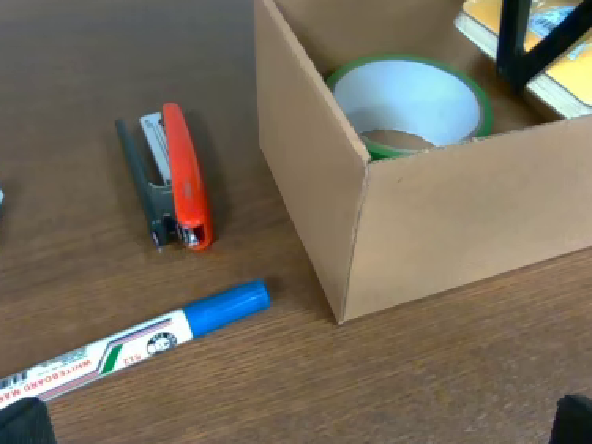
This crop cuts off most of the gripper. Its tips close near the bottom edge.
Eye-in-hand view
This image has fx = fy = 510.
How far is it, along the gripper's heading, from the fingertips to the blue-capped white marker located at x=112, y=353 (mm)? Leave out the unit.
101
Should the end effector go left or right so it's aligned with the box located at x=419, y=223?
right
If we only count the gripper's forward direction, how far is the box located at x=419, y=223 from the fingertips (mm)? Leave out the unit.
109
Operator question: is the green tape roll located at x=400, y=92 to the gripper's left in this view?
No.
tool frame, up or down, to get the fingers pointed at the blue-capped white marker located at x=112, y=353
down
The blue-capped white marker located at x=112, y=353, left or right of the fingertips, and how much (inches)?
left 3.2
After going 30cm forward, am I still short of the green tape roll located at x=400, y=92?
No.
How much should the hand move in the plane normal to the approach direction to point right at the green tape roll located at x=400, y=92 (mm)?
right 50, up 22
